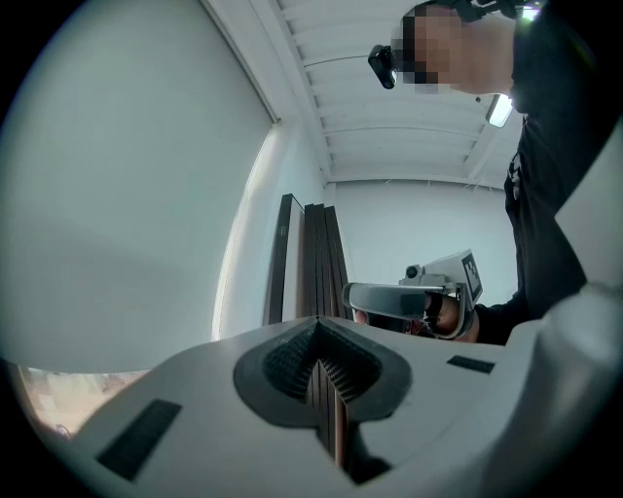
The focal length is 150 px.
What depth does the camera see point (354,212) at?
A) 3.6 meters B) 1.7 meters
Answer: B)
Of the two, point (206,236) and point (309,132), which is closest to the camera?
A) point (309,132) B) point (206,236)
Answer: B)
What is the distance between the camera and point (397,254)?
A) 4.3 meters B) 1.4 meters C) 2.5 meters
Answer: B)
What's the range from the camera to point (404,154)?
A) 2.8 meters B) 0.7 meters C) 5.7 meters D) 1.4 meters
Answer: D)
Say the depth of point (351,154).
A) 6.4 meters B) 1.5 meters C) 4.0 meters D) 2.5 meters
Answer: B)
